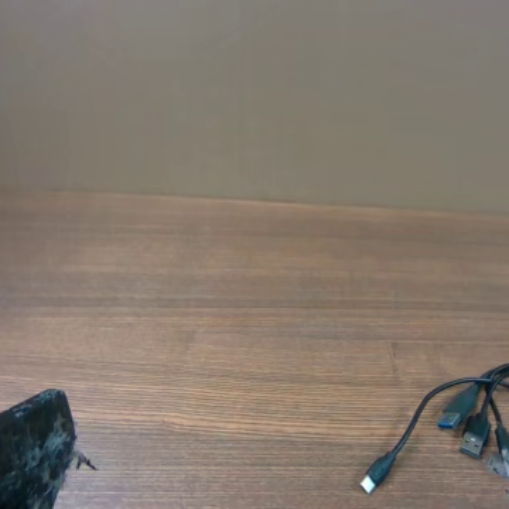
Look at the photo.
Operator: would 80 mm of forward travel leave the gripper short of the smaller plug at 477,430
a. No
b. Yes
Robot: b
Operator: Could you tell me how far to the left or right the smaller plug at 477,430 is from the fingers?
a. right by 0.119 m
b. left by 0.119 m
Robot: a
